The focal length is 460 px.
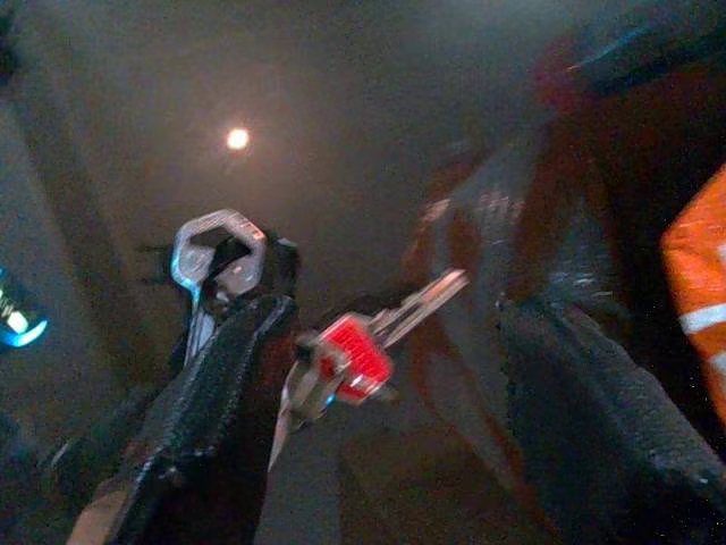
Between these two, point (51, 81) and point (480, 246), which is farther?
point (480, 246)

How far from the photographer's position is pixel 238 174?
5.17 inches

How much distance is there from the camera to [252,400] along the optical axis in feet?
0.241

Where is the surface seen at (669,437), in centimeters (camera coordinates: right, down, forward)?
(4.1, 2.3, 6.0)

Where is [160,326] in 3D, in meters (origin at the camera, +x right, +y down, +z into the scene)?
(-0.054, 0.016, 0.123)

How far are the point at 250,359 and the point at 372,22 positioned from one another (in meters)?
0.116

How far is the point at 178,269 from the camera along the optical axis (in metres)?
0.118

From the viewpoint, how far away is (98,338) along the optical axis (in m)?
0.118

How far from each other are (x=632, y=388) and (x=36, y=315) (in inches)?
5.12

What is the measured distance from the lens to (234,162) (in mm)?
131

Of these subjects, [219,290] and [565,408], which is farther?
[219,290]

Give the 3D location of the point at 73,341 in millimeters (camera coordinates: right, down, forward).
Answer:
(-74, 19, 117)

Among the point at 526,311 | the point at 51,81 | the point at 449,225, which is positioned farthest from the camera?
the point at 449,225

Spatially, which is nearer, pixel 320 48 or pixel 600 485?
pixel 600 485

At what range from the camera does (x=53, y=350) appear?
11.5 cm

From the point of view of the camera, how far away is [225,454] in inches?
2.53

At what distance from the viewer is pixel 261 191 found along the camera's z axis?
0.133 meters

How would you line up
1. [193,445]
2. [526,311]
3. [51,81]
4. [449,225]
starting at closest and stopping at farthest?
1. [193,445]
2. [526,311]
3. [51,81]
4. [449,225]

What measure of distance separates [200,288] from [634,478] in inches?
3.95

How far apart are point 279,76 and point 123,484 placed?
0.113 meters

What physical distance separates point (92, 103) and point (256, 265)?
0.059 metres

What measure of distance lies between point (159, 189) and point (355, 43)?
0.073m

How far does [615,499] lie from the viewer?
0.063 metres
